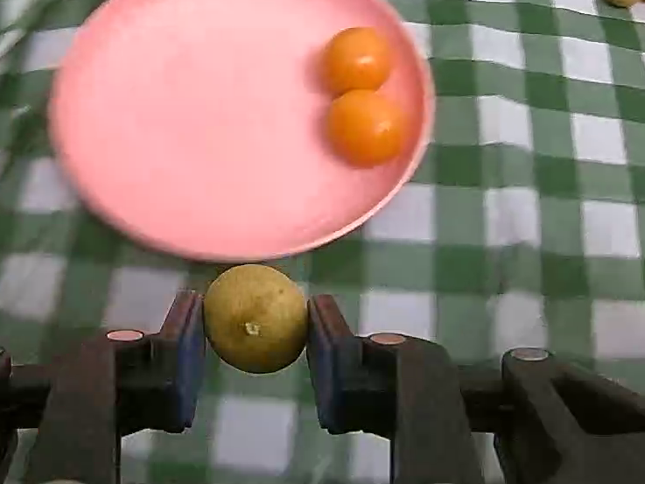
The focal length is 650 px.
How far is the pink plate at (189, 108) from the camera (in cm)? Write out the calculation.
Physical size: about 19.9 cm
Edges: (49, 108), (435, 108)
Apparent size = 435 - 49 = 386 px
Depth = focal length * physical size / apparent size = 650 * 19.9 / 386 = 33.5 cm
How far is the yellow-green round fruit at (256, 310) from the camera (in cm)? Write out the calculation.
Physical size: about 2.4 cm
Edges: (256, 264), (256, 374)
Apparent size = 374 - 264 = 110 px
Depth = focal length * physical size / apparent size = 650 * 2.4 / 110 = 14.2 cm
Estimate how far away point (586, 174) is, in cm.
32.5
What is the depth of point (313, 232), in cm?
30.4
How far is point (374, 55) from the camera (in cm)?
33.4
